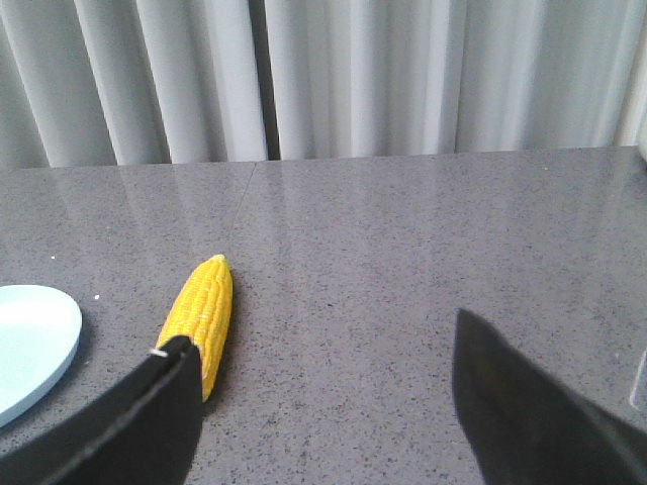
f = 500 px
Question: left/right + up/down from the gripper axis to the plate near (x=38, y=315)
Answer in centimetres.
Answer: 26.6 centimetres left / 16.6 centimetres down

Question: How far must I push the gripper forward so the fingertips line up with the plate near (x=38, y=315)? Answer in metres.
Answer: 0.308 metres

